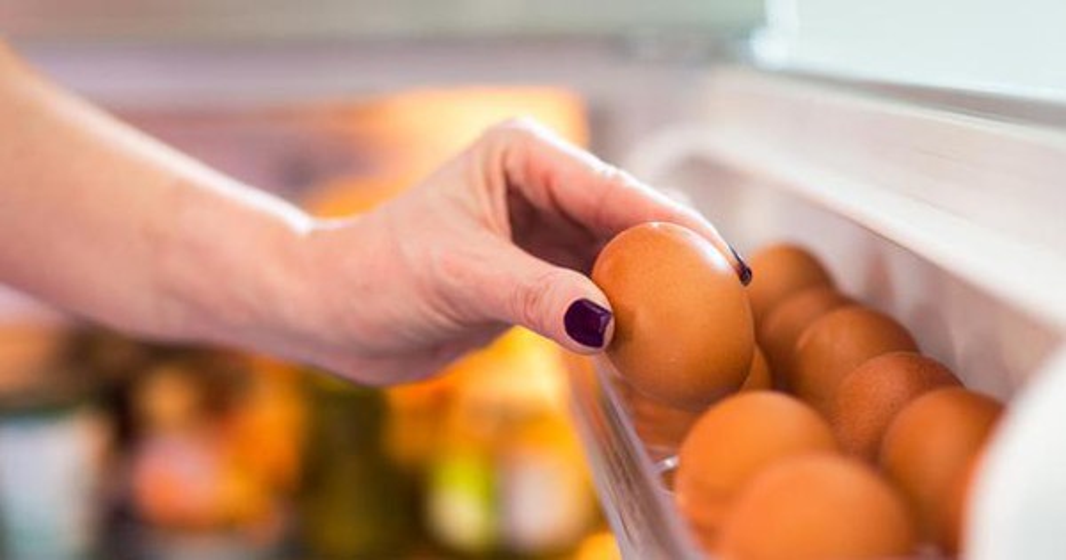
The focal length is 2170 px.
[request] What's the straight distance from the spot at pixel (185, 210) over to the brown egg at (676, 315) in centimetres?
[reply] 25cm
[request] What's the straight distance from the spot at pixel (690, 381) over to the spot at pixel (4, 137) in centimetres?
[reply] 31cm
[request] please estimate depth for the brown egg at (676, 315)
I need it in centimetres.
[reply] 60cm
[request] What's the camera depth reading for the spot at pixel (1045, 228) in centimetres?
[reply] 56cm
